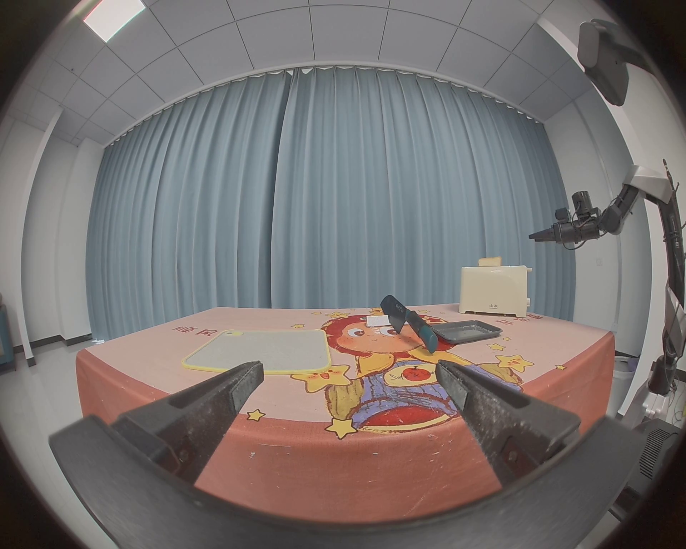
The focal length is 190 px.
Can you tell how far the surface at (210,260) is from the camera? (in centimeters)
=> 119.7
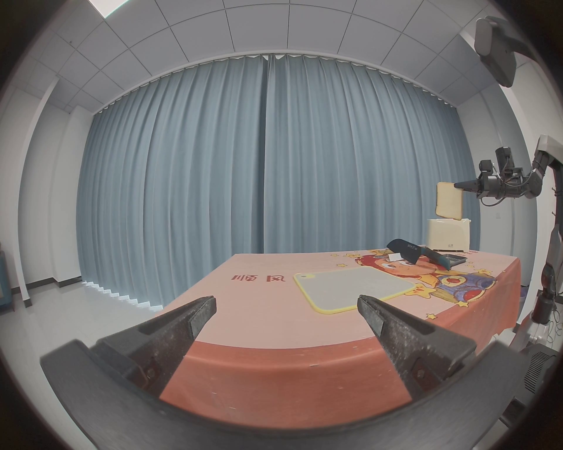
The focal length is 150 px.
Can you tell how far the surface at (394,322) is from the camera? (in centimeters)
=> 5.7
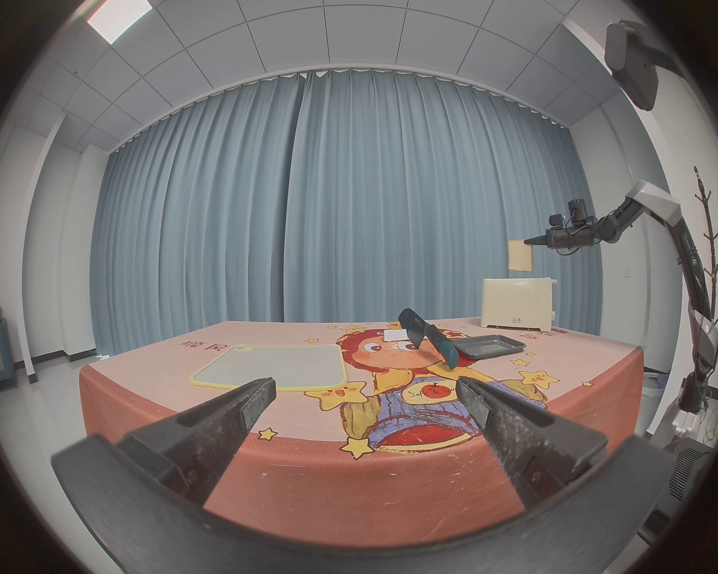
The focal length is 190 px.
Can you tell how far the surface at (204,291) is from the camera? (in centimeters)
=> 119.3
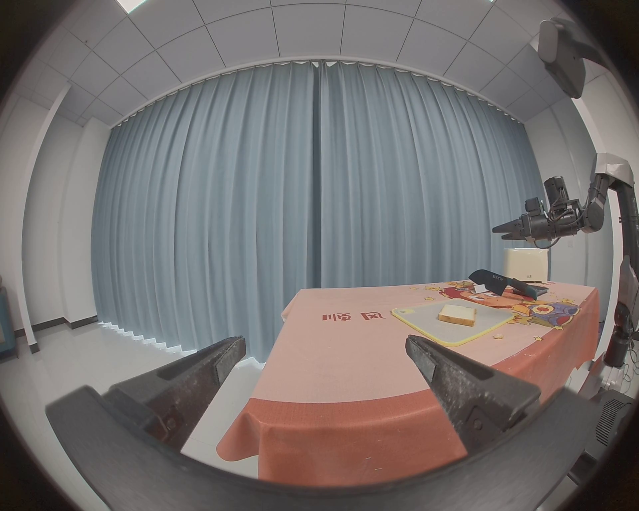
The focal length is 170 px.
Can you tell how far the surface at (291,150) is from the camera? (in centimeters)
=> 117.1
